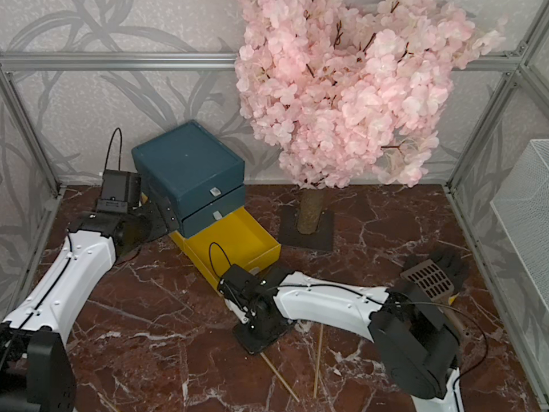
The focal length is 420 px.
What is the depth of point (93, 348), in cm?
91.7
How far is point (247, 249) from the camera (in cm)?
109.7
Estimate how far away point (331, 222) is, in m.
1.15
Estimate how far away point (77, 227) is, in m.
0.61
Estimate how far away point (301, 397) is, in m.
0.85
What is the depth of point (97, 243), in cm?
58.4
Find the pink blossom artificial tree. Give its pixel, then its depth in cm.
(346, 98), 63.6 cm
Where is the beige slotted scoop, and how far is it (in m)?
(429, 283), 0.980 m
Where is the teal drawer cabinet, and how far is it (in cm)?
(204, 176), 93.5 cm
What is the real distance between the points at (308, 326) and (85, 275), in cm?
56.6
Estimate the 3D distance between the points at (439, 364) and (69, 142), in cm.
103.3
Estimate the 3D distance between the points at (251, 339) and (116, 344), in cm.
31.1
